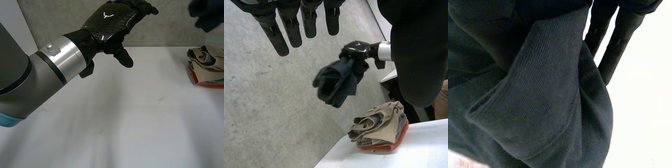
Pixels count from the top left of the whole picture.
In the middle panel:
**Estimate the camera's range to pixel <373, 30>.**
2.253m

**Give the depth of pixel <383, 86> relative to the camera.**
1.780m

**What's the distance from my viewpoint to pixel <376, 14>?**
2.367m

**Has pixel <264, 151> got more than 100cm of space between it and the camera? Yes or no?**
no

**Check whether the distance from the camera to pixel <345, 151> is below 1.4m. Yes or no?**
yes

